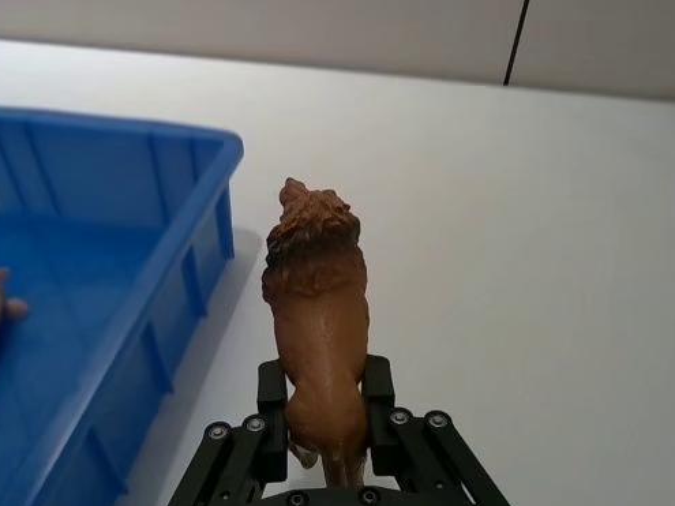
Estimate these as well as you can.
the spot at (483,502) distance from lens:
5 inches
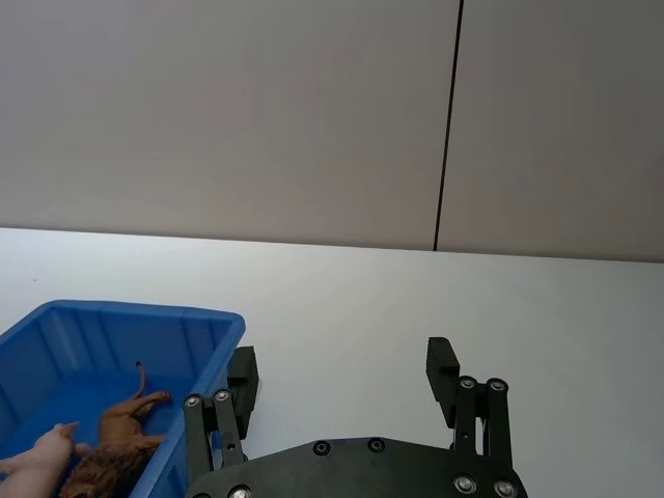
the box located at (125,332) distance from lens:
13 inches
